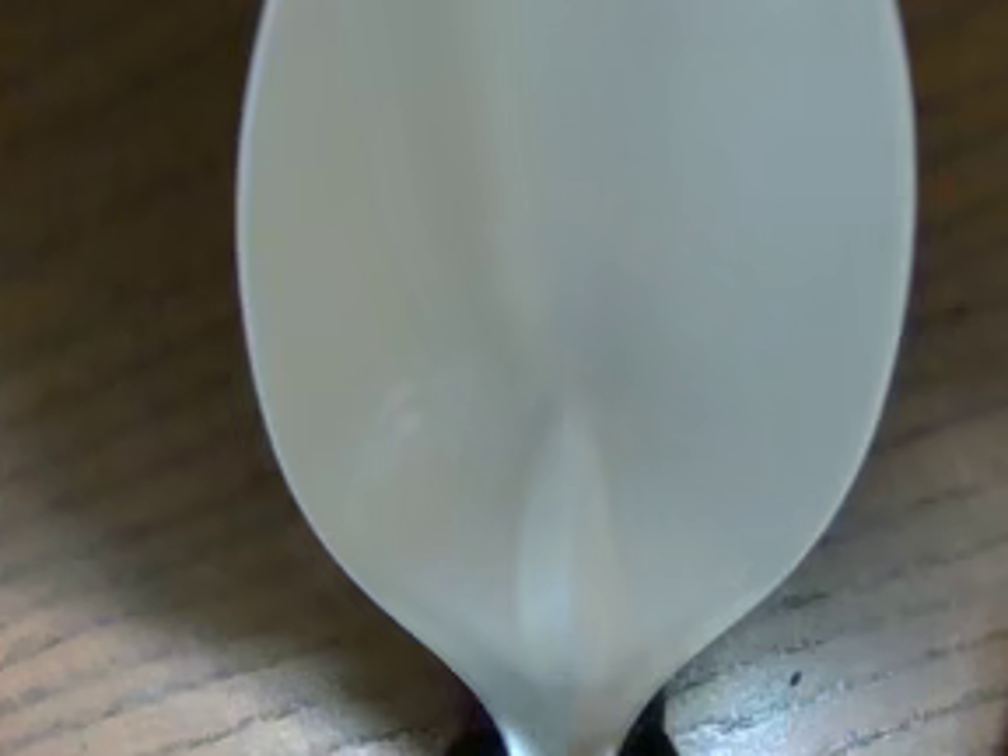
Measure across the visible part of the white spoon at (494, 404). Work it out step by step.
Real size ≈ 4.3 cm
Edges: (264, 404), (880, 404)
Size in pixels = 880 - 264 = 616 px
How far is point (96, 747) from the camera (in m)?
0.096
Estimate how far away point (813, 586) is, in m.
0.087
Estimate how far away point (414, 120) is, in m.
0.070
